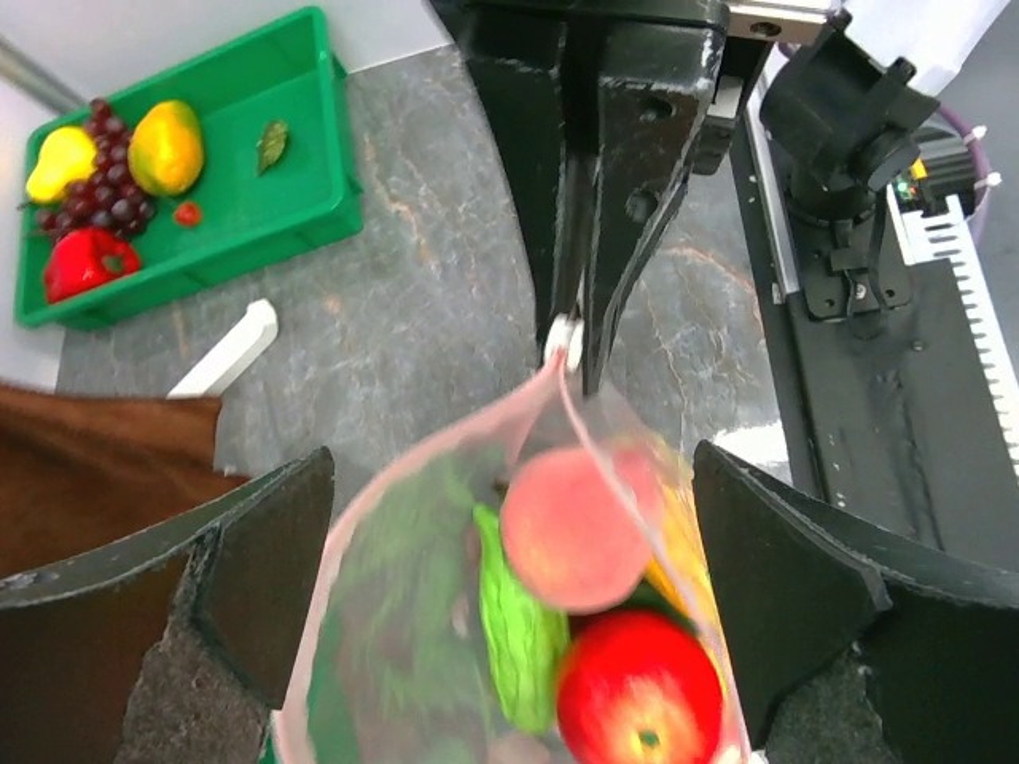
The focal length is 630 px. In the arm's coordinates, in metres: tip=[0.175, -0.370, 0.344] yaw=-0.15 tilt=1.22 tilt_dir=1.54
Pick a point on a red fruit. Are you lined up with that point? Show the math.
Red fruit: at (639, 701)
Where the gripper would land if lowered straight down: (604, 516)
Offset right in the image: about 0.003 m
Offset up in the image: about -0.075 m
Image right, in the arm's axes = (cos(yaw), sin(yaw)) = (cos(-0.15), sin(-0.15)) = (0.989, -0.149)
Image up, in the arm's axes = (-sin(yaw), cos(yaw)) = (0.149, 0.989)
Move = offset right * image right + offset up * image up = 0.003 * (0.989, -0.149) + (-0.075) * (0.149, 0.989) = (-0.008, -0.075) m
New position = tip + move = (0.175, -0.370) + (-0.008, -0.075) = (0.167, -0.445) m
Distance to move = sqrt((-0.008)^2 + (-0.075)^2) = 0.075 m
Lined up (within 0.02 m)? 0.075 >= 0.02, so no
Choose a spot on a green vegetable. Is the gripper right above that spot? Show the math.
Green vegetable: at (526, 632)
Where the gripper would land if lowered straight down: (604, 516)
Offset right in the image: about -0.055 m
Offset up in the image: about -0.050 m
Image right, in the arm's axes = (cos(yaw), sin(yaw)) = (cos(-0.15), sin(-0.15)) = (0.989, -0.149)
Image up, in the arm's axes = (-sin(yaw), cos(yaw)) = (0.149, 0.989)
Move = offset right * image right + offset up * image up = -0.055 * (0.989, -0.149) + (-0.050) * (0.149, 0.989) = (-0.062, -0.041) m
New position = tip + move = (0.175, -0.370) + (-0.062, -0.041) = (0.113, -0.411) m
Distance to move = sqrt((-0.062)^2 + (-0.041)^2) = 0.074 m
Lined up (within 0.02 m)? 0.074 >= 0.02, so no
